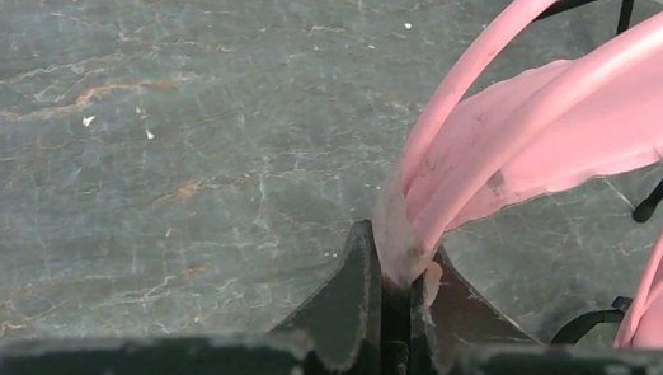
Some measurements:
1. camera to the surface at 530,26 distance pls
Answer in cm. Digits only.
63.5
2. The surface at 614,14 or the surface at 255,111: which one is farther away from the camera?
surface at 614,14
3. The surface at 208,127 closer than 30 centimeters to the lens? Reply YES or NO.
NO
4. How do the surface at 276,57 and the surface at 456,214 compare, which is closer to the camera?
surface at 456,214
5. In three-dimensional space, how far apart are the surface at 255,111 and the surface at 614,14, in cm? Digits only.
50.2
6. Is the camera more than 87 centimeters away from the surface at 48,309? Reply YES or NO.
NO
